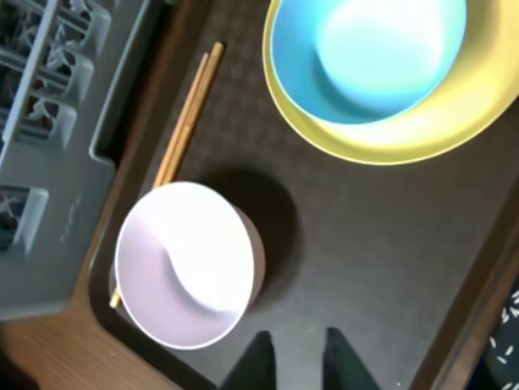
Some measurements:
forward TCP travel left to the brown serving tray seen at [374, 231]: 182 millimeters
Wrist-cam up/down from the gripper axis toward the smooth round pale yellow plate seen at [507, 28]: Up
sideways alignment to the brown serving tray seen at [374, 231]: Right by 58 millimeters
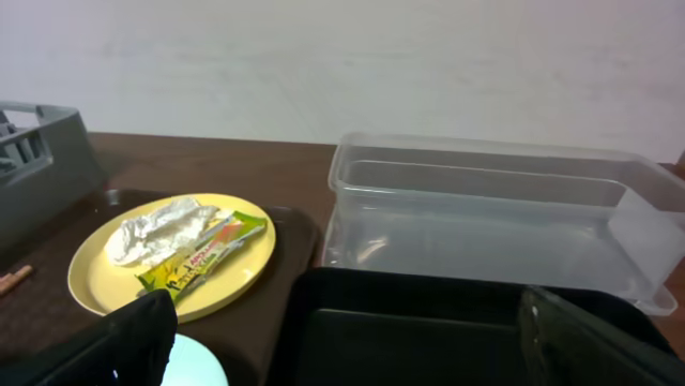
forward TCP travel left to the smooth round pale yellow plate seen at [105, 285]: 172 millimeters
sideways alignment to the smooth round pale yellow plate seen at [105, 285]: Left by 211 millimeters
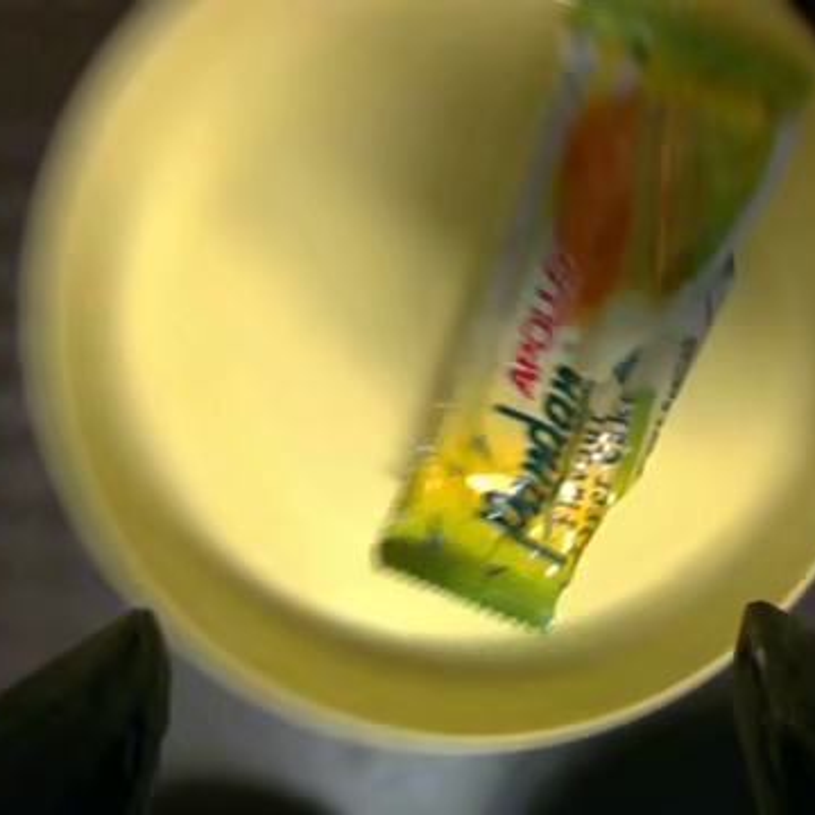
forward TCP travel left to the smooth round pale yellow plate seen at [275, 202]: 94 millimeters
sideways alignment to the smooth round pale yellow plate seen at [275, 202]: Left by 36 millimeters
